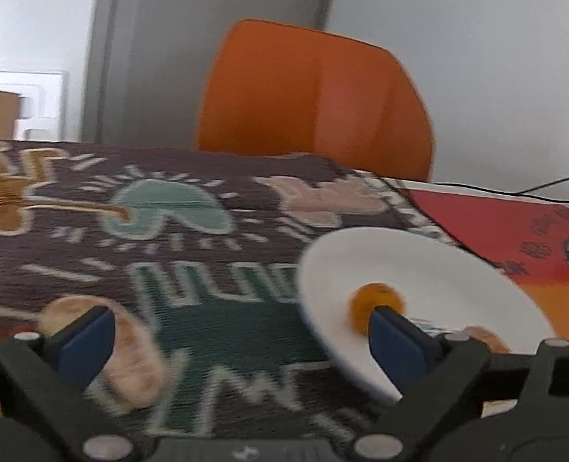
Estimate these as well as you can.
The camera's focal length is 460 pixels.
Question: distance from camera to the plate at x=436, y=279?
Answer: Around 14.7 inches

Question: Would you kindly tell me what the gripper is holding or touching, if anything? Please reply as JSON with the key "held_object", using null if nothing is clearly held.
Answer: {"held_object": null}

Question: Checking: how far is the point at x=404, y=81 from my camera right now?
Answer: Around 34.4 inches

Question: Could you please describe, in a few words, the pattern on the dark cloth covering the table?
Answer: Light zigzags, dashes and colourful shapes

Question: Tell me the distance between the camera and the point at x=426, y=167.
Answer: Around 34.4 inches

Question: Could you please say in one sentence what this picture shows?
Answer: A gripper's dark fingers are in front of a table with a patterned cloth, a white dish with a small round orange item in it, and an orange chair back behind.

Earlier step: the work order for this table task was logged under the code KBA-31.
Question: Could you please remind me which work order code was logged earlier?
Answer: The work order code logged earlier was KBA-31.

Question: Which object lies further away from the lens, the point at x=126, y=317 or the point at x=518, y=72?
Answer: The point at x=518, y=72

